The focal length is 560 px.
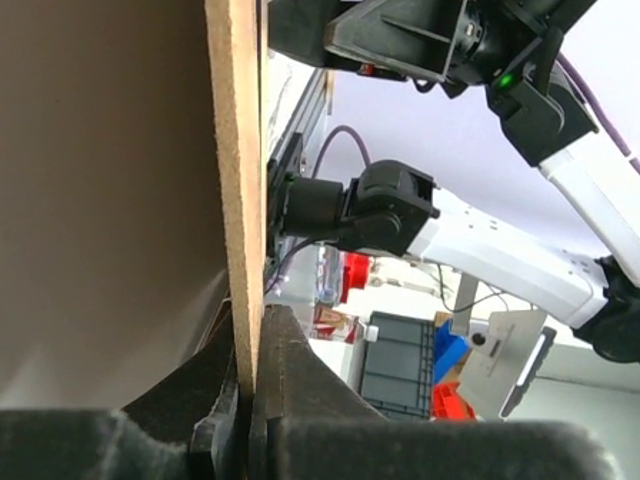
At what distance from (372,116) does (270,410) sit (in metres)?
0.785

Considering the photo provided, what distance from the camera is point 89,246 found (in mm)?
215

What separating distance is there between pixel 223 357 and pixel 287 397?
0.86 inches

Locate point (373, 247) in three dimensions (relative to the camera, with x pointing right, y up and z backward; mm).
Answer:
(51, -8, -539)

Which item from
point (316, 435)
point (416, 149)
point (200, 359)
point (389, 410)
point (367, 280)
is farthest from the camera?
point (389, 410)

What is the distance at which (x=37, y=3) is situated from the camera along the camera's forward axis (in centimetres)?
16.2

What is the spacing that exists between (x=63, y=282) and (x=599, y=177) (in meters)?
0.432

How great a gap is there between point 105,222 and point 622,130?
2.461 ft

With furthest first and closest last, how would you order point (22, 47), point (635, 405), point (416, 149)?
point (635, 405)
point (416, 149)
point (22, 47)

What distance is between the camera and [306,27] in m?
0.398

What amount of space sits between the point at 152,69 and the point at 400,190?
319mm

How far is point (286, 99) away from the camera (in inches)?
21.57

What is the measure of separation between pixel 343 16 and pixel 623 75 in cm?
56.4

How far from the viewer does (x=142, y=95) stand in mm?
240

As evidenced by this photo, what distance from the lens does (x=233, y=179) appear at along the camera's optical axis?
3.02 inches

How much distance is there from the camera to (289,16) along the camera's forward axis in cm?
38.6

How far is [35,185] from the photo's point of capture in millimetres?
174

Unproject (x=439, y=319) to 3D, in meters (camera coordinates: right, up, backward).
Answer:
(0.624, -0.417, -2.976)

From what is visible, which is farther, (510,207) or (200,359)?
(510,207)

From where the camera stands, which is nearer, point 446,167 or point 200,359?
point 200,359

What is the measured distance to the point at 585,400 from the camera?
10.973ft

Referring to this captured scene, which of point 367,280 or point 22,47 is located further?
point 367,280

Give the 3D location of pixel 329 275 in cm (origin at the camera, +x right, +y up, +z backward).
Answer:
(1.7, -6.9, -110.4)
